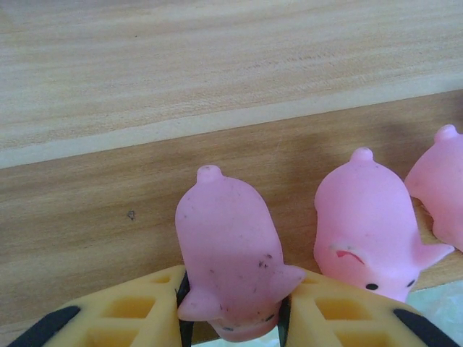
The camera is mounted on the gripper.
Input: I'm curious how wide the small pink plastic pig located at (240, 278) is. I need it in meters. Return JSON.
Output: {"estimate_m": 0.036}
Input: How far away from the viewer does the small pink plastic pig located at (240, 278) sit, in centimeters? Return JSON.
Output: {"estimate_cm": 7.5}
